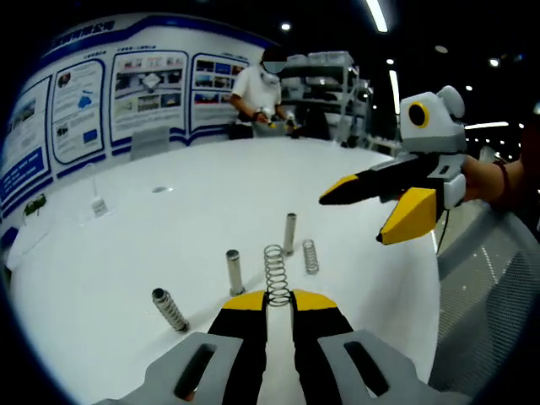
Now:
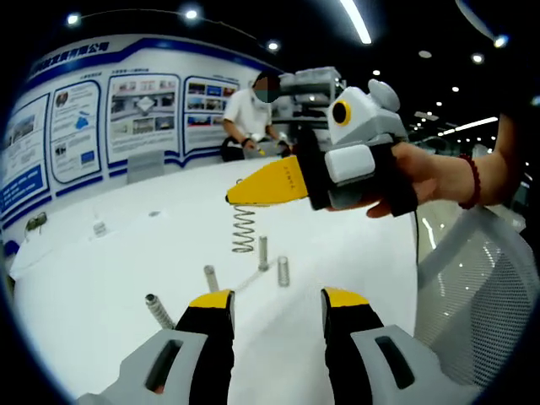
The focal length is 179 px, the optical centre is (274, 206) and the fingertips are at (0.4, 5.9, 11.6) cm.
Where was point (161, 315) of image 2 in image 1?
[172, 314]
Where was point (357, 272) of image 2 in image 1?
[384, 261]
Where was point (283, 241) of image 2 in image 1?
[308, 221]
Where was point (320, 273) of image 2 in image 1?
[347, 261]
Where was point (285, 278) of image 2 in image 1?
[313, 264]
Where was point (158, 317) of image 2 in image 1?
[168, 316]
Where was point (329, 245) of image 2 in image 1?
[354, 230]
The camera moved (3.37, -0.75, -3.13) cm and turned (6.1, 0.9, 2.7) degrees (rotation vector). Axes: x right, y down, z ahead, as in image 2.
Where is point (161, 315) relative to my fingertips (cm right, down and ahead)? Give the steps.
Match in image 1: (172, 314)
Lens distortion: too large to triangulate
Estimated depth: about 12.7 cm
Right of the camera: about -11.2 cm
Down from the camera: about 10.9 cm
Offset = (right, down, depth) - fingertips = (-11.2, 10.9, 12.7) - (0.4, 5.9, 11.6) = (-11.6, 5.0, 1.1) cm
Between the fingers? no
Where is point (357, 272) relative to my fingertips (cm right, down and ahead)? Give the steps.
Match in image 1: (384, 261)
Lens distortion: too large to triangulate
Estimated depth: about 24.6 cm
Right of the camera: about 13.0 cm
Down from the camera: about 10.2 cm
Offset = (right, down, depth) - fingertips = (13.0, 10.2, 24.6) - (0.4, 5.9, 11.6) = (12.6, 4.3, 13.0) cm
Between the fingers? no
